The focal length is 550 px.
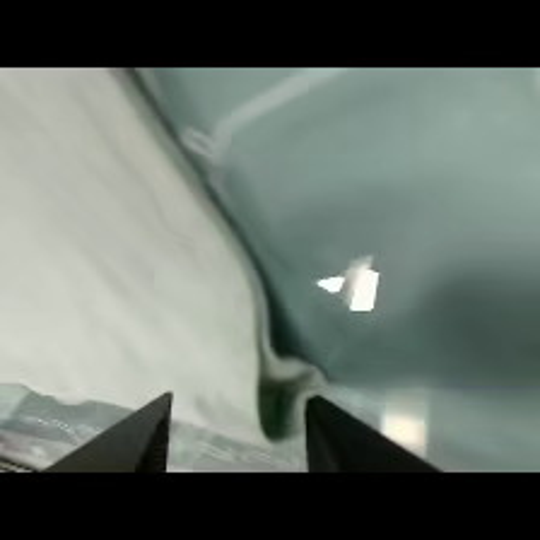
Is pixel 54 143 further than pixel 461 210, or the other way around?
pixel 54 143

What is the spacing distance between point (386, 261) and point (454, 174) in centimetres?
2.8

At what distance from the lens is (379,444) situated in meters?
0.147

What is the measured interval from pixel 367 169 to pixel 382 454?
7.1 cm

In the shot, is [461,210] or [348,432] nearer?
[461,210]

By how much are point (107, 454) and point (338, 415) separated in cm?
7.1

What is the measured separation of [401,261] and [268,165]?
0.038 meters

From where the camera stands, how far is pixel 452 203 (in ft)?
0.371

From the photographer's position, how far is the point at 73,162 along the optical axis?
0.170 metres

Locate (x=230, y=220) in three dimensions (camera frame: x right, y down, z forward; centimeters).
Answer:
(-0.1, -2.2, 15.0)

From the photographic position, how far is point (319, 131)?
4.65 inches

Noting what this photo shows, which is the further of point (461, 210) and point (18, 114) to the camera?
point (18, 114)

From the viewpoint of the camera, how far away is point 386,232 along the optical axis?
12.6 cm

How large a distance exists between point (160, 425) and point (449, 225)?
0.102 m

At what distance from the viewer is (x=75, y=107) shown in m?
0.153

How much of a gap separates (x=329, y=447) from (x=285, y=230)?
6.4 cm

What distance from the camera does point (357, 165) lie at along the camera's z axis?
0.118 m

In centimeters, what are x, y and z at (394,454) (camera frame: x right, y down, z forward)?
(4.1, 3.9, 14.1)

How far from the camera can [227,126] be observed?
5.11 inches

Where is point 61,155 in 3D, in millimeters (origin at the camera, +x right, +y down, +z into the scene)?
(-53, -45, 170)

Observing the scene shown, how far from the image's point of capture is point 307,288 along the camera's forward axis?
0.151 m
